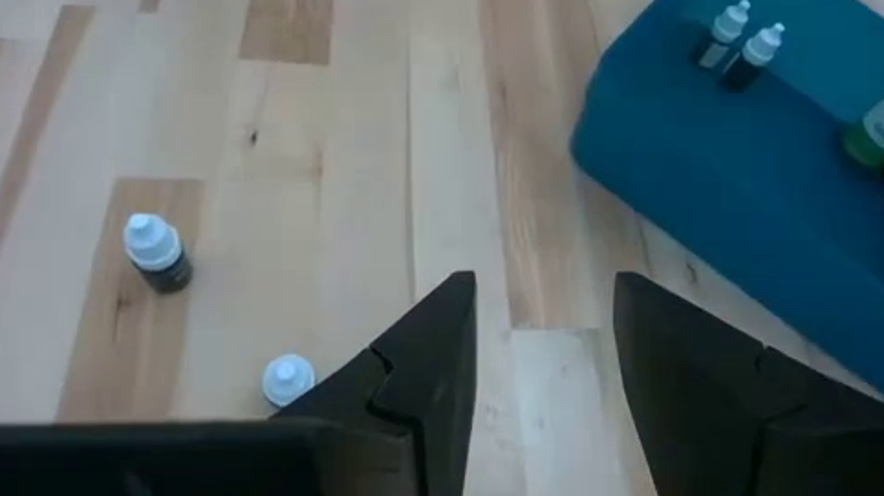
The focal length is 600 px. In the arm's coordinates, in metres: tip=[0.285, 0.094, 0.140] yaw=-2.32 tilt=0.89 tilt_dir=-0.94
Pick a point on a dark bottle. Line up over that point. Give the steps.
Dark bottle: at (154, 251)
Spot straight below the gripper: (421, 421)
Error right in the picture ≈ -0.106 m
Error up in the picture ≈ 0.050 m
Picture right, in the arm's axes = (cos(yaw), sin(yaw)) = (cos(-2.32), sin(-2.32)) = (-0.681, -0.732)
Picture up, in the arm's axes = (-sin(yaw), cos(yaw)) = (0.732, -0.681)
Move = error right · picture right + error up · picture up = -0.106 · (-0.681, -0.732) + 0.050 · (0.732, -0.681) = (0.109, 0.044) m
Target = tip + move = (0.285, 0.094) + (0.109, 0.044) = (0.394, 0.138) m
Length of the move = √(0.109² + 0.044²) = 0.118 m
Lined up before moving (within 0.02 m)? 0.118 ≥ 0.02, so no
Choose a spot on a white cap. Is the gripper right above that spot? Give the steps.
White cap: at (290, 374)
Spot straight below the gripper: (421, 421)
Error right in the picture ≈ -0.051 m
Error up in the picture ≈ 0.006 m
Picture right, in the arm's axes = (cos(yaw), sin(yaw)) = (cos(-2.32), sin(-2.32)) = (-0.681, -0.732)
Picture up, in the arm's axes = (-sin(yaw), cos(yaw)) = (0.732, -0.681)
Move = error right · picture right + error up · picture up = -0.051 · (-0.681, -0.732) + 0.006 · (0.732, -0.681) = (0.039, 0.033) m
Target = tip + move = (0.285, 0.094) + (0.039, 0.033) = (0.324, 0.127) m
Length of the move = √(0.039² + 0.033²) = 0.051 m
Lined up (within 0.02 m)? 0.051 ≥ 0.02, so no
